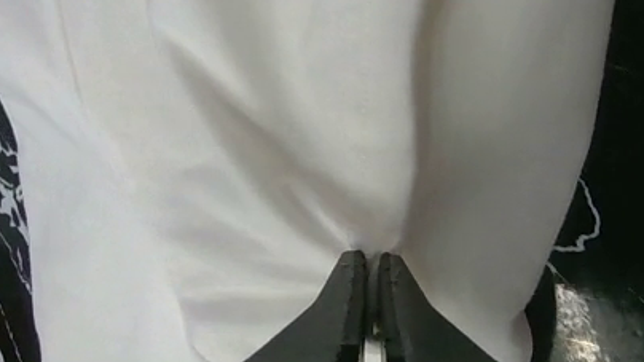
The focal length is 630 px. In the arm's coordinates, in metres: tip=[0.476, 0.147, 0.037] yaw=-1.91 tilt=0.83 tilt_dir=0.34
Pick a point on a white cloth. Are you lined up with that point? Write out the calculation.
White cloth: pixel (286, 34)
Where the gripper would land if it went straight down: (418, 244)
Offset right in the image ~ -0.038 m
Offset up in the image ~ 0.054 m
Image right, in the arm's axes = (cos(yaw), sin(yaw)) = (cos(-1.91), sin(-1.91)) = (-0.333, -0.943)
Image up, in the arm's axes = (-sin(yaw), cos(yaw)) = (0.943, -0.333)
Move = offset right * image right + offset up * image up = -0.038 * (-0.333, -0.943) + 0.054 * (0.943, -0.333) = (0.064, 0.018) m
Goal = tip + move = (0.476, 0.147) + (0.064, 0.018) = (0.540, 0.165) m
Distance to move = sqrt(0.064**2 + 0.018**2) = 0.066 m
Lined up (within 0.02 m)? 0.066 >= 0.02, so no
